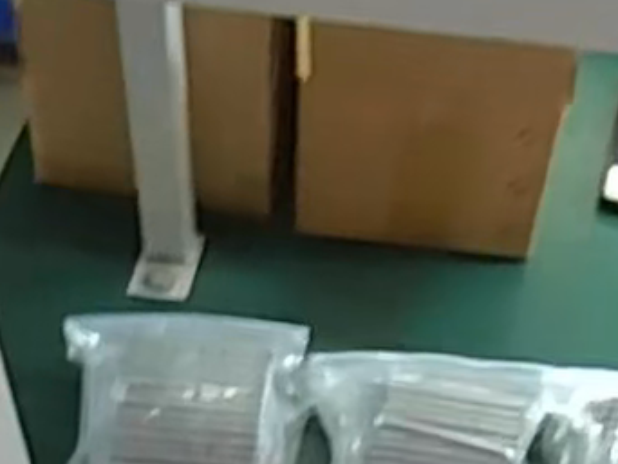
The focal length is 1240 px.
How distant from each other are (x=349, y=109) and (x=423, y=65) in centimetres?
6.5

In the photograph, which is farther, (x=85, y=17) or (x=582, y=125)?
(x=582, y=125)

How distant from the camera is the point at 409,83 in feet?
2.48

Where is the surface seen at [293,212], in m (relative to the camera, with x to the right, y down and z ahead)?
(-0.011, -0.014, 0.867)

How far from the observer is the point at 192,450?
68.6cm

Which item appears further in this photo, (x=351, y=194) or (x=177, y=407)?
(x=351, y=194)

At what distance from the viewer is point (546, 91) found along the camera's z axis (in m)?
0.75

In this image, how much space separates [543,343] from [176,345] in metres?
0.27

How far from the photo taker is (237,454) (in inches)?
26.90

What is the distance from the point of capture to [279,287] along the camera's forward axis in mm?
861

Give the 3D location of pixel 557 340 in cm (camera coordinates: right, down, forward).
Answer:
(17.3, 7.6, 86.3)

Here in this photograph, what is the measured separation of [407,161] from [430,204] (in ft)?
0.12

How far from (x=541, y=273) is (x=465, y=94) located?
18.3cm

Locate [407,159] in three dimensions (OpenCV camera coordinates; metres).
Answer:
(0.064, -0.047, 0.810)

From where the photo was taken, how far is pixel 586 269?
0.88 metres

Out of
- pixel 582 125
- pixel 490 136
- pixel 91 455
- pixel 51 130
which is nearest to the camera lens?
pixel 91 455

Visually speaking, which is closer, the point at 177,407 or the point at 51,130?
the point at 177,407

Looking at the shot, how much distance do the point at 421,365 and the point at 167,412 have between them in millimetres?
156

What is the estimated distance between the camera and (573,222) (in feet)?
2.92

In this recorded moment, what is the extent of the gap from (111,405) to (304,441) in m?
0.12

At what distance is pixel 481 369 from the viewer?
739 mm

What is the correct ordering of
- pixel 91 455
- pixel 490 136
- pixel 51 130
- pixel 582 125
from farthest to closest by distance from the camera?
pixel 582 125 > pixel 51 130 > pixel 490 136 > pixel 91 455

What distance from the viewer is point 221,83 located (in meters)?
0.83
